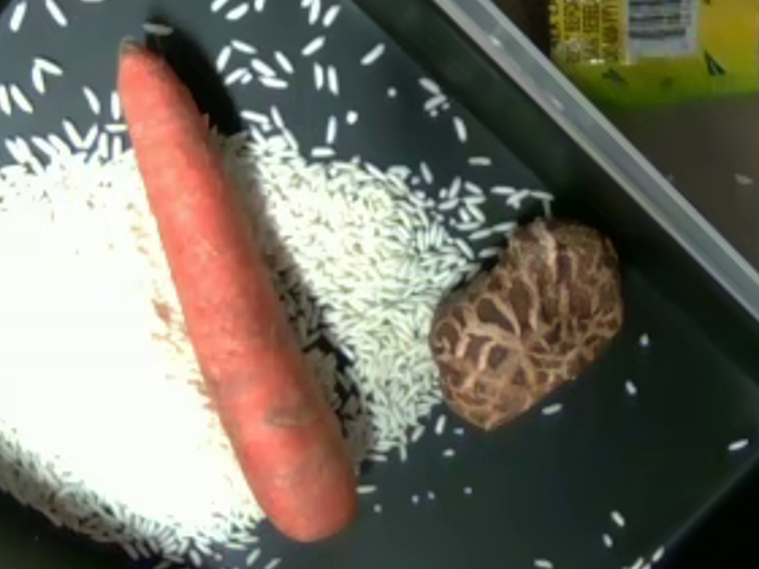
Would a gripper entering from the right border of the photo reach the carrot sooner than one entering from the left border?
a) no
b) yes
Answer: a) no
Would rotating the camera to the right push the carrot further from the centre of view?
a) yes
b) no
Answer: a) yes
